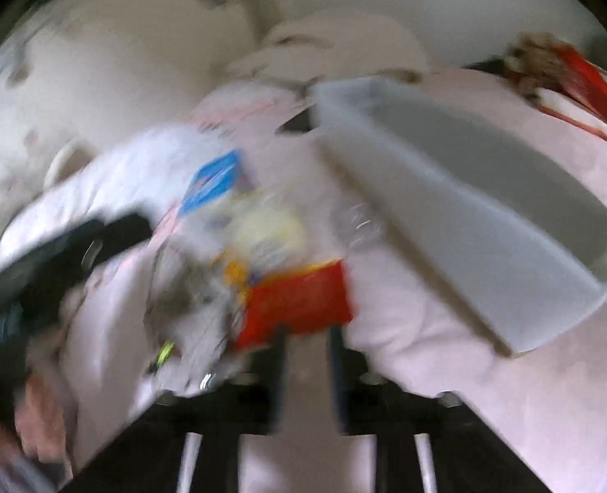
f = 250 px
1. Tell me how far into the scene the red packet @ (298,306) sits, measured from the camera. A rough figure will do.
The camera is 0.18 m from the red packet @ (298,306).
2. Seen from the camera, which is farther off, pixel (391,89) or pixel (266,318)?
That's pixel (391,89).
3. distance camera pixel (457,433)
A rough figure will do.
Its depth is about 0.05 m.
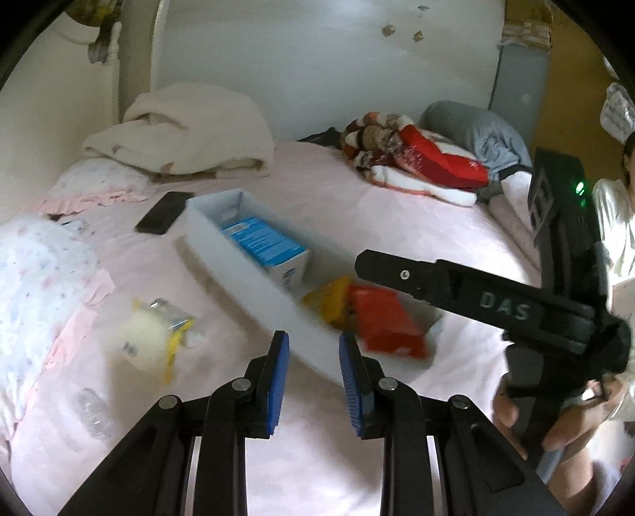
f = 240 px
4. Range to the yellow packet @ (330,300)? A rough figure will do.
The yellow packet @ (330,300) sits about 0.28 m away.
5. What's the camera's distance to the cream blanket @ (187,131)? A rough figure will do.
About 0.53 m from the camera.
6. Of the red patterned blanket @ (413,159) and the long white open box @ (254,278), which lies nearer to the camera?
Pretty sure it's the long white open box.
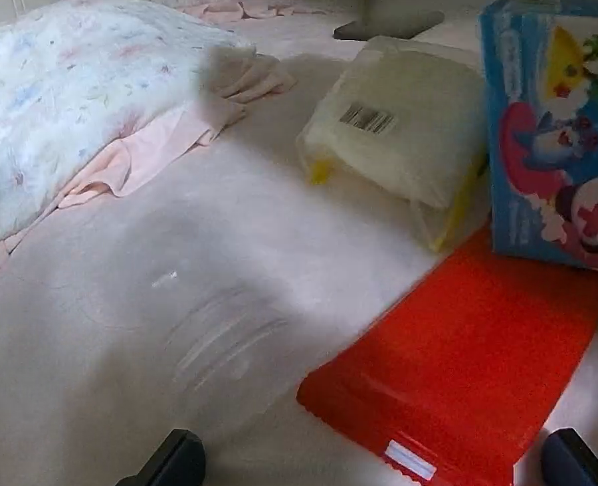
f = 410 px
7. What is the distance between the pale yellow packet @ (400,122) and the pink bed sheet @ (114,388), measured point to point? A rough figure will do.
Around 0.13 m.
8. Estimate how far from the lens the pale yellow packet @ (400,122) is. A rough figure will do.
The pale yellow packet @ (400,122) sits about 0.15 m away.
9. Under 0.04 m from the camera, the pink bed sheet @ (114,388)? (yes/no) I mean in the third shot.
no
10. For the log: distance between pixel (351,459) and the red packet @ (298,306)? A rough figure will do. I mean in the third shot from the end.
~0.11 m
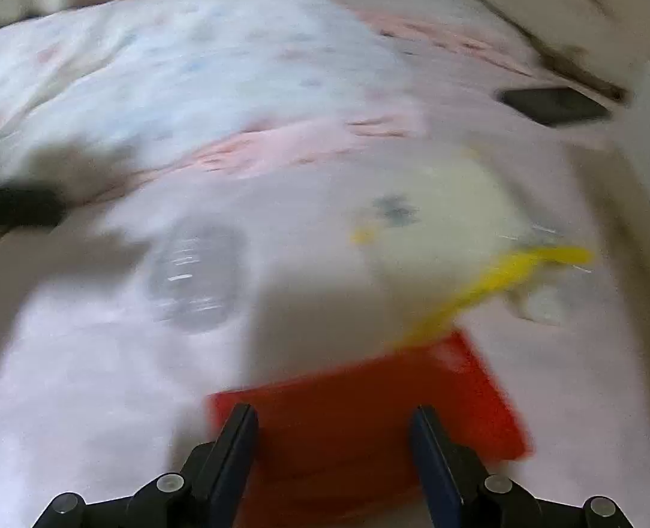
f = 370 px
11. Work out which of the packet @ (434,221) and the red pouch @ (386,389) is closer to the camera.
The red pouch is in front.
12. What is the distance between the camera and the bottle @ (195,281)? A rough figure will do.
Roughly 0.20 m.
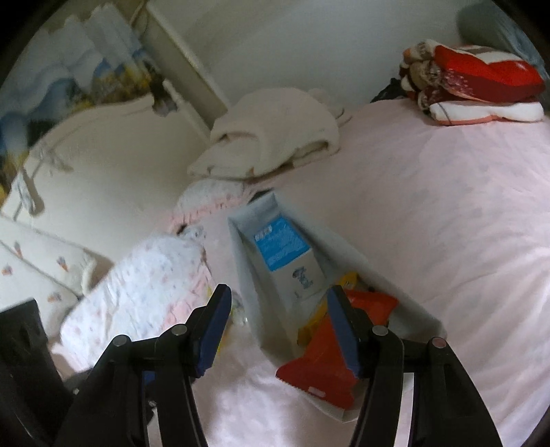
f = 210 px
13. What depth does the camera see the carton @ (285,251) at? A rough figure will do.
The camera is 0.28 m from the carton @ (285,251).
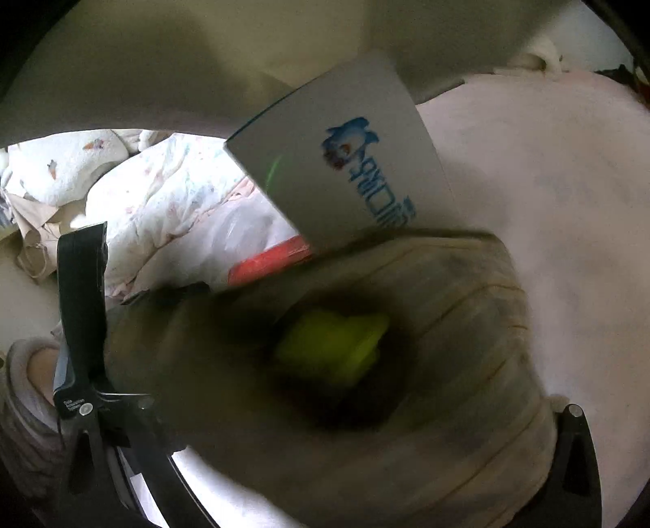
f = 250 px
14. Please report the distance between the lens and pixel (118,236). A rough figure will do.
0.32 m or so.
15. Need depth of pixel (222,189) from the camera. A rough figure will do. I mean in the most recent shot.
Depth: 0.35 m.
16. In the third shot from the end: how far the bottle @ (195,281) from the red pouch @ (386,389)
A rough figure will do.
That's roughly 0.12 m.
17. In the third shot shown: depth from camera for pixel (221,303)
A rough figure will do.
Close to 0.13 m.
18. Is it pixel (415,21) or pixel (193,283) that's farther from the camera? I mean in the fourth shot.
pixel (415,21)
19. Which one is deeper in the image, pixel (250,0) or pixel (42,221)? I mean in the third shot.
It would be pixel (250,0).
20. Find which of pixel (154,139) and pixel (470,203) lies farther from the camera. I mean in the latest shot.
Pixel (154,139), it's more distant.
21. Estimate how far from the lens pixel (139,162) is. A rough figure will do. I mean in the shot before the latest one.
Close to 0.75 m.
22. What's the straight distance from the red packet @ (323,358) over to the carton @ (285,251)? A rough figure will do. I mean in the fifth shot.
It comes to 0.15 m.
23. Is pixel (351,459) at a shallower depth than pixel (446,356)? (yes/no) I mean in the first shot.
yes
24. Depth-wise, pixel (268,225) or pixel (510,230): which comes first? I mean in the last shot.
I'd say pixel (510,230).
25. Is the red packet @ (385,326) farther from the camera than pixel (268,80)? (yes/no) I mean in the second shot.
no
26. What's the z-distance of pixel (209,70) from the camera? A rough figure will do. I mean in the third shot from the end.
0.28 m.
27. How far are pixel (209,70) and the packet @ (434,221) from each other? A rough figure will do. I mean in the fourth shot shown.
The distance is about 0.23 m.
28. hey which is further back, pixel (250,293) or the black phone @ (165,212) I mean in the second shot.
I'd go with the black phone @ (165,212).
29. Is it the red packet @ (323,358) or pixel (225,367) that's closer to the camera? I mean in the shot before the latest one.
Pretty sure it's the red packet @ (323,358).
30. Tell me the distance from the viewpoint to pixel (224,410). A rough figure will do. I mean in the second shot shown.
That's 0.06 m.
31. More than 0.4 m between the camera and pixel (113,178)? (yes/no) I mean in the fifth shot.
yes
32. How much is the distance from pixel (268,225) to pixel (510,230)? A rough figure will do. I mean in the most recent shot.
That's roughly 0.21 m.
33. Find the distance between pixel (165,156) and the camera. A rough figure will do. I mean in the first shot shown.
That's 0.41 m.
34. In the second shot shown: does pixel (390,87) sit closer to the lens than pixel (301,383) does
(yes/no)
no
